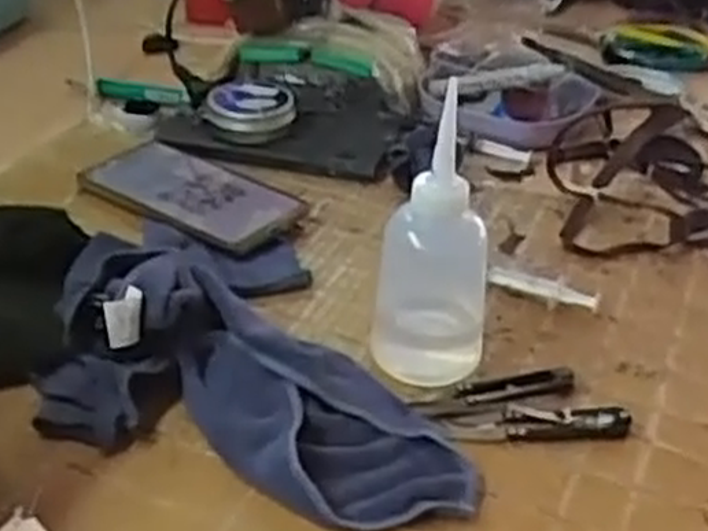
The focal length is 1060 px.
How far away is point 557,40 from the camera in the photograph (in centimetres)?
111.2

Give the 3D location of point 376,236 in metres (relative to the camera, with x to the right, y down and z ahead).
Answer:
(0.016, -0.020, 0.737)

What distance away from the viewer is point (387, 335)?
24.58 inches

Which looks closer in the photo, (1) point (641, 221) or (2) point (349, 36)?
(1) point (641, 221)

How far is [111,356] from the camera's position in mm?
595

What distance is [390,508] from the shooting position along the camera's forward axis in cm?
52.2

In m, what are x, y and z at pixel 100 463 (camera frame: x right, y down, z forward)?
(-0.131, 0.102, 0.549)

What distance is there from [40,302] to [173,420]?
0.134 meters

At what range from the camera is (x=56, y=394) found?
1.893 ft

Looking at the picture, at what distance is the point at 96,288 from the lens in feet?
1.959

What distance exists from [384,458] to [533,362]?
12.8 cm

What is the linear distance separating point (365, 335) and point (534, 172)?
0.272m

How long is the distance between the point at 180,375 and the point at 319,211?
0.695 ft

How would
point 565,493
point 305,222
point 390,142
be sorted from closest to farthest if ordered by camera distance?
point 565,493 → point 305,222 → point 390,142

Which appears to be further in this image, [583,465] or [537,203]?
[537,203]

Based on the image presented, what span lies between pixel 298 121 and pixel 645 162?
274 millimetres

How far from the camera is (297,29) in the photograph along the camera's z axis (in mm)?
888

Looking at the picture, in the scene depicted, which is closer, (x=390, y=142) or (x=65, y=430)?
(x=65, y=430)

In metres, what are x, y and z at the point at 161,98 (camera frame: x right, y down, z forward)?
(-0.165, -0.143, 0.917)

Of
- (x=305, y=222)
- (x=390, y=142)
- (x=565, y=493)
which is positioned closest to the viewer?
(x=565, y=493)

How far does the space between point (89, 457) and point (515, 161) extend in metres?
0.449

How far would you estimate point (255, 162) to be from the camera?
81.9cm

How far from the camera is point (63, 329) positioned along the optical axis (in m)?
0.619
